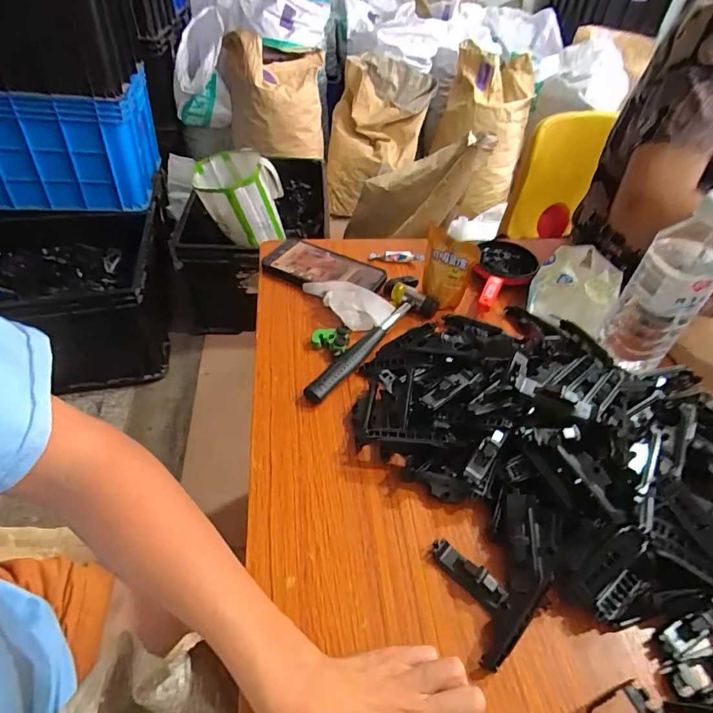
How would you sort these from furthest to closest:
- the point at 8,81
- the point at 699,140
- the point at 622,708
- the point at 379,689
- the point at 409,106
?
the point at 409,106 > the point at 8,81 > the point at 699,140 > the point at 622,708 > the point at 379,689

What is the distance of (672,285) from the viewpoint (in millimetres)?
428

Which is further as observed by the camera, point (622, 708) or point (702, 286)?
point (702, 286)

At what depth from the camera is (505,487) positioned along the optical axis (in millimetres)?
384

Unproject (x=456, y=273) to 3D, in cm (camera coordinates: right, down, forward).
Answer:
(12.3, -10.3, 55.4)

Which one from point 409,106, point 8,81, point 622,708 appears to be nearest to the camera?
point 622,708

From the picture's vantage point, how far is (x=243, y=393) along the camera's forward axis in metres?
1.363

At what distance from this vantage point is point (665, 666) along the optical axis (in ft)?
1.051

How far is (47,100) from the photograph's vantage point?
3.815ft

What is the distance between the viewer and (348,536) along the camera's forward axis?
0.368 meters

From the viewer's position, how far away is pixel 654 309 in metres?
0.444

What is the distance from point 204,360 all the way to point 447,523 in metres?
1.141

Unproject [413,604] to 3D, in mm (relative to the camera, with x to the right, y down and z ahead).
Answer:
(43, 189, 341)

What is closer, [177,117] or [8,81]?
[8,81]

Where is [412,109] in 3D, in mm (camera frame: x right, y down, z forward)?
(235, -1040, 1889)

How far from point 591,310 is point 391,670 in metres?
0.455

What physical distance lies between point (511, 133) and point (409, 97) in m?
0.495

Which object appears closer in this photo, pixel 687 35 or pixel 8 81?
pixel 687 35

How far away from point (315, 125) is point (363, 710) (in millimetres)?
1823

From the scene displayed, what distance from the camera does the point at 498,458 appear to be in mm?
396

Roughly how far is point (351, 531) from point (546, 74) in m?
2.164

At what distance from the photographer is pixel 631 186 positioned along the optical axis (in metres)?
0.560

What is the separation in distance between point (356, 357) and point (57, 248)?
4.297ft
